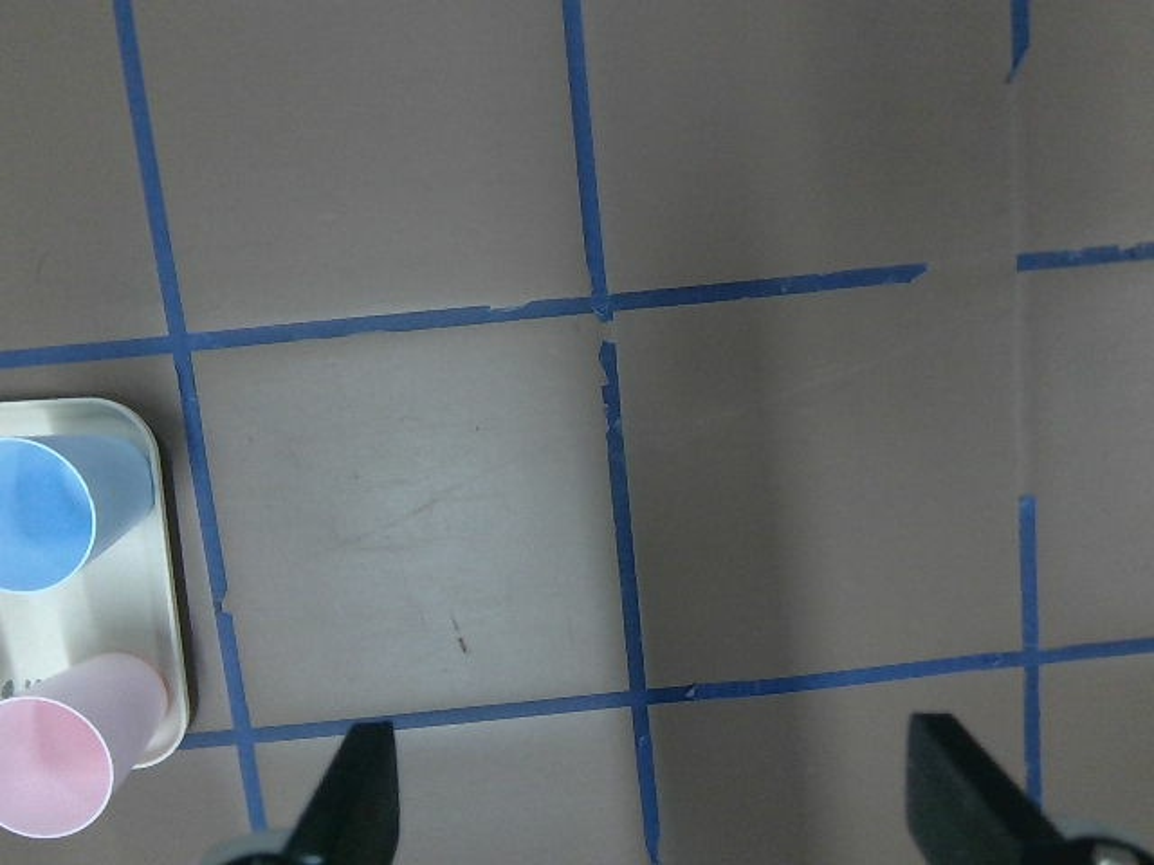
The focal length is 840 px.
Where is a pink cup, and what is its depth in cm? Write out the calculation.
Pixel: (101, 737)
Edge pixels: (83, 662), (83, 828)
Size in pixels = 828 − 662 = 166 px
Actual size ≈ 8.8 cm
Distance from the camera = focal length × actual size / size in pixels = 840 × 8.8 / 166 = 44.5 cm
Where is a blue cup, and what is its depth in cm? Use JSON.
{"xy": [45, 514], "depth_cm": 46.2}
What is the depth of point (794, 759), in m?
0.517
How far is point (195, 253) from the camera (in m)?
0.466
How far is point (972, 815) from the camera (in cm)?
12.0
